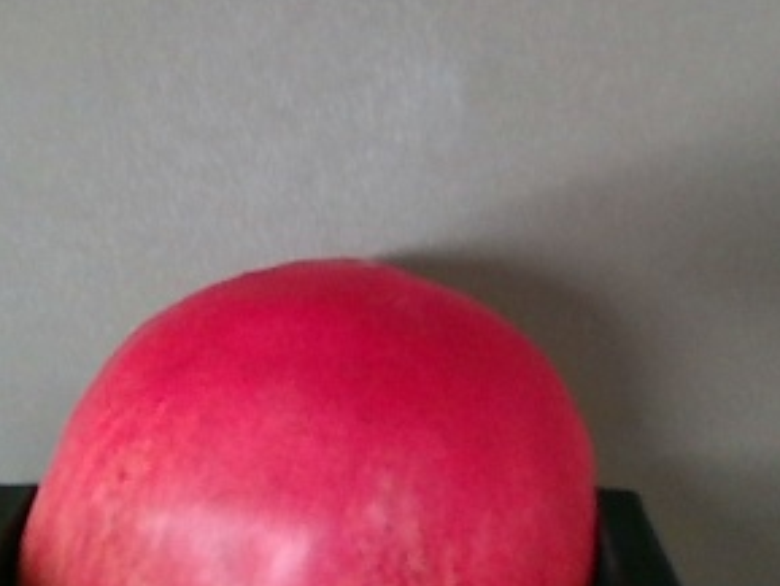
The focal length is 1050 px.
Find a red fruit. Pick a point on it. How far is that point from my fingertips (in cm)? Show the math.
Where the fingertips would meet: at (321, 525), depth ≈ 16.4 cm
Red fruit: at (309, 560), depth ≈ 11.4 cm
Ahead = object depth - fingertip depth = 11.4 - 16.4 = -5.0 cm
Right of the fingertips ≈ 0.2 cm
Down from the fingertips ≈ -1.4 cm
Distance = √(ahead² + right² + down²) = √((-5.0)² + 0.2² + (-1.4)²) = 5.2 cm
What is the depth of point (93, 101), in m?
0.20
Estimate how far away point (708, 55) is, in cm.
16.8
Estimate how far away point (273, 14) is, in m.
0.19
